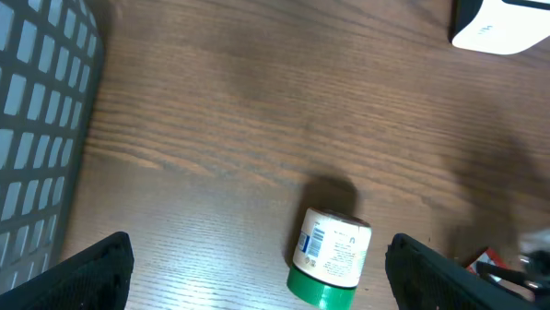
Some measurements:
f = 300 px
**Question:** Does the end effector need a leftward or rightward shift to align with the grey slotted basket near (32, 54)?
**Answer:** left

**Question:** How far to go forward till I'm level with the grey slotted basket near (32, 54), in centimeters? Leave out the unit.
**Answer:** 13.9

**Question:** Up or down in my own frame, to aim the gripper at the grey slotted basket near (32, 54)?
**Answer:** up

